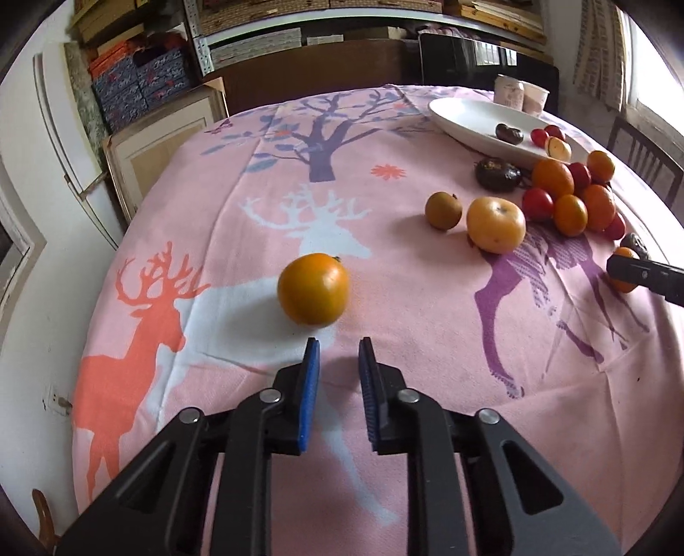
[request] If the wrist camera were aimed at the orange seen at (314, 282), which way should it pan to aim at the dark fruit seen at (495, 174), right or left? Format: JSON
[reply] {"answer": "right"}
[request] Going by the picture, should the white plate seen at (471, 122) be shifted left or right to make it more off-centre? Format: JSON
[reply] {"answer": "right"}
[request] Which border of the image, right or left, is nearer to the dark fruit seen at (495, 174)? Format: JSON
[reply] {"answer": "right"}
